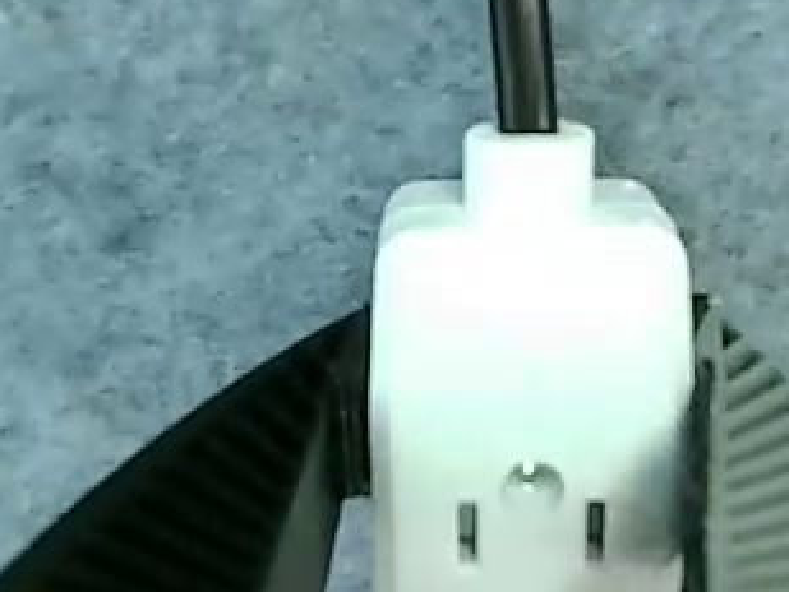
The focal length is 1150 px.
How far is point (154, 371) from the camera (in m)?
0.136
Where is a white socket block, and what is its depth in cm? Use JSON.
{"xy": [524, 340], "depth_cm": 10.9}
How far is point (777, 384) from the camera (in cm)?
11.1
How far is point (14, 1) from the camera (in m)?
0.105
